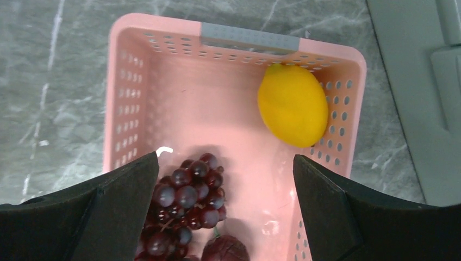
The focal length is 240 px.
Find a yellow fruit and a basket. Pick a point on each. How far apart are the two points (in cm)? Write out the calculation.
Yellow fruit: at (294, 106), depth ≈ 21.8 cm
Basket: at (130, 109), depth ≈ 21.3 cm
Difference in the image plane ≈ 15.0 cm
Depth difference = 21.8 - 21.3 = 0.5 cm
Distance = √(difference in the image plane² + depth difference²) = √(15.0² + 0.5²) = 15.0 cm
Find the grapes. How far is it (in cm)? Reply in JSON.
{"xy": [187, 202], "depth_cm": 21.4}
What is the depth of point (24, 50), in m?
0.23
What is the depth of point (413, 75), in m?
0.25
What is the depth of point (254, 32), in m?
0.18
